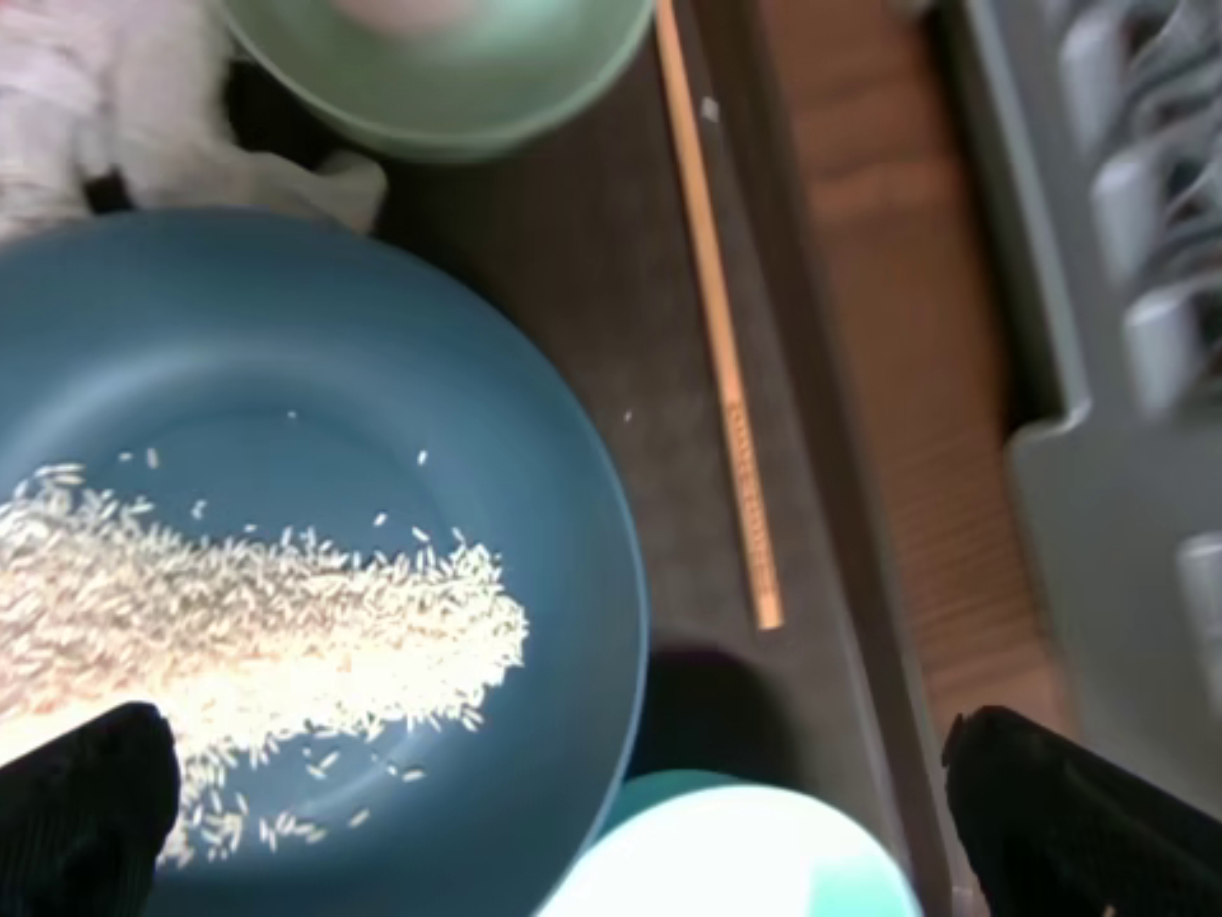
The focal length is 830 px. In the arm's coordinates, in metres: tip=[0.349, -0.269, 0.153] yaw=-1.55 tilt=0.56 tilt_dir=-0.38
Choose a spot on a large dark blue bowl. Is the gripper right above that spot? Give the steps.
Large dark blue bowl: at (227, 434)
Spot straight below the gripper: (435, 603)
Gap right in the image: about -0.057 m
Gap up in the image: about 0.046 m
Image right, in the arm's axes = (cos(yaw), sin(yaw)) = (cos(-1.55), sin(-1.55)) = (0.021, -1.000)
Image up, in the arm's axes = (-sin(yaw), cos(yaw)) = (1.000, 0.021)
Move = gap right * image right + gap up * image up = -0.057 * (0.021, -1.000) + 0.046 * (1.000, 0.021) = (0.045, 0.058) m
Target = tip + move = (0.349, -0.269) + (0.045, 0.058) = (0.394, -0.211) m
Length of the move = sqrt(0.045^2 + 0.058^2) = 0.073 m
Lined up (within 0.02 m)? 0.073 >= 0.02, so no
